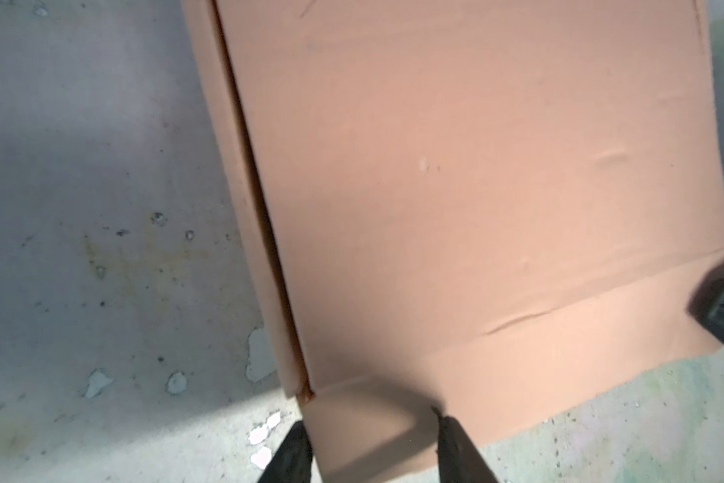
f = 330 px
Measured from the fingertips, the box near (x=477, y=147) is 78 millimeters away.
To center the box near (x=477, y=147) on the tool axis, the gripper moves 28 millimeters to the right and 67 millimeters up.
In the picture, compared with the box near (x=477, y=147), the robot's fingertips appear lower.
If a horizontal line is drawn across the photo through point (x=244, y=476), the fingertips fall above it.
